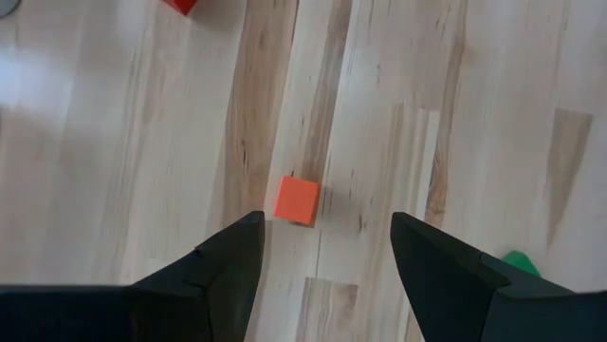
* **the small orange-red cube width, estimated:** 31 millimetres
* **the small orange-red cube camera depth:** 226 millimetres
